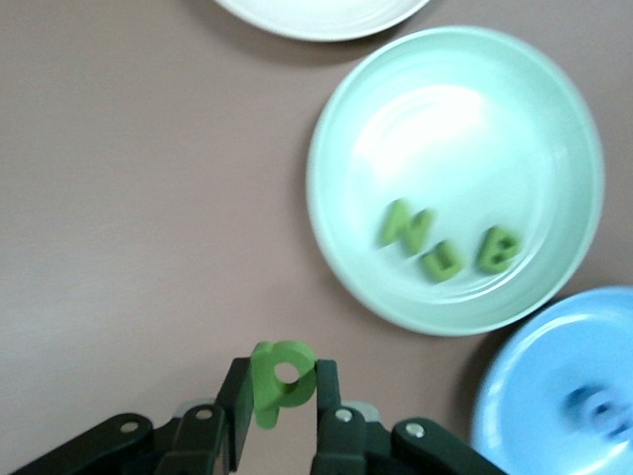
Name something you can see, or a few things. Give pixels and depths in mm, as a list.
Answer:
- green letter (267, 395): 154 mm

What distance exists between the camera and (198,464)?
9.2 centimetres

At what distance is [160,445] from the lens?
11.2 centimetres

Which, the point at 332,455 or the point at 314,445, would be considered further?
the point at 314,445

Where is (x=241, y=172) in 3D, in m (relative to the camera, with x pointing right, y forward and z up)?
(-0.051, 0.279, 0.044)

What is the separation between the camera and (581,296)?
286 mm

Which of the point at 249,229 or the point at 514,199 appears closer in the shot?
the point at 249,229

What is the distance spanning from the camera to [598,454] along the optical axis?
12.37 inches

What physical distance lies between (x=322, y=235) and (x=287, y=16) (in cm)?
14.4

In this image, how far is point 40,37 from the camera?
260 millimetres

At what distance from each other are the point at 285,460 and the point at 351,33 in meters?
0.290

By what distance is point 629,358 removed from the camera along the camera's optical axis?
0.312 m

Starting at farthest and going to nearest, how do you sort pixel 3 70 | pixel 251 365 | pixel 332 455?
pixel 3 70 → pixel 251 365 → pixel 332 455

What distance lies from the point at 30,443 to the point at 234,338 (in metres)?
0.147

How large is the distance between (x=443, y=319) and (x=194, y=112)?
0.216 metres

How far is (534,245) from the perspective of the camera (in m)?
0.299

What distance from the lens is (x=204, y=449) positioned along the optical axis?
0.339ft

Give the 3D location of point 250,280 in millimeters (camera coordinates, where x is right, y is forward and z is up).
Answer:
(-45, 281, -29)
